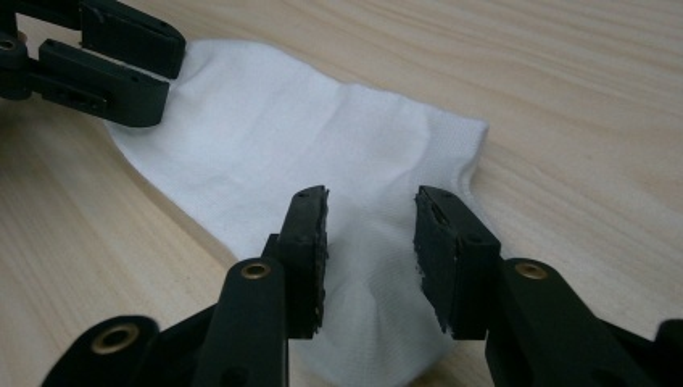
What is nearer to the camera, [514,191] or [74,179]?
[514,191]

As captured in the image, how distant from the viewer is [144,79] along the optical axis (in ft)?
0.463

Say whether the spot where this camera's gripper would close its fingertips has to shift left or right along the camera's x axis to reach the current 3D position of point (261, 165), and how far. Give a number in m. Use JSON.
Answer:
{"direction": "left", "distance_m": 0.038}

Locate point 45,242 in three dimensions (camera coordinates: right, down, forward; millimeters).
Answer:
(-124, 21, 146)

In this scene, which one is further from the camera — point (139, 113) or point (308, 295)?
point (139, 113)

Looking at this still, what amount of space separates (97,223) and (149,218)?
0.96 inches

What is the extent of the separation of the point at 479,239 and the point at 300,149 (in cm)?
7.6

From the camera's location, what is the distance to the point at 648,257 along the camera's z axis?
102mm

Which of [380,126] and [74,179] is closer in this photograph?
[380,126]

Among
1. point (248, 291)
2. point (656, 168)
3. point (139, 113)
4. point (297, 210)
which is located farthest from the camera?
point (139, 113)

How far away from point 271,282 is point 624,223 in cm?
11.0

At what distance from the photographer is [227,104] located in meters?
0.154

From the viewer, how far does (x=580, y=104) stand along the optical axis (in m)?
0.129

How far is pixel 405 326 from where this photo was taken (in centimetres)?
8.7

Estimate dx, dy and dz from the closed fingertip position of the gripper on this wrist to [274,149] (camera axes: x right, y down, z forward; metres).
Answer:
(-0.034, -0.023, 0.020)

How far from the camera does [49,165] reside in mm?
167

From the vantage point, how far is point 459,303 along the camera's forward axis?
2.77 inches

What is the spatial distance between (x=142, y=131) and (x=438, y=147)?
0.428 feet

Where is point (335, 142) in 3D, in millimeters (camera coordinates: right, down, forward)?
(-2, -18, 124)

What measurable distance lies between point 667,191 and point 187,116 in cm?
18.2

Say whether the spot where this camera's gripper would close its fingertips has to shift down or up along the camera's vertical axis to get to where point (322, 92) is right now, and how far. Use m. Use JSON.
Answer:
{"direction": "up", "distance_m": 0.047}

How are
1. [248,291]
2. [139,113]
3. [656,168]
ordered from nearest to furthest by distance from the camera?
[248,291] → [656,168] → [139,113]

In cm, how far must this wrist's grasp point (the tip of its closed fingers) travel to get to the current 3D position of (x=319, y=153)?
2.8

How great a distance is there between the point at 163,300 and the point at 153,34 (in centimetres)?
11.5

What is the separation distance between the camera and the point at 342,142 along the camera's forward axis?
123mm

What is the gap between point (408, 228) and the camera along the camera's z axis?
9.8 cm

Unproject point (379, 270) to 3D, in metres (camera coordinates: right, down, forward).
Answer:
(0.010, 0.021, 0.094)
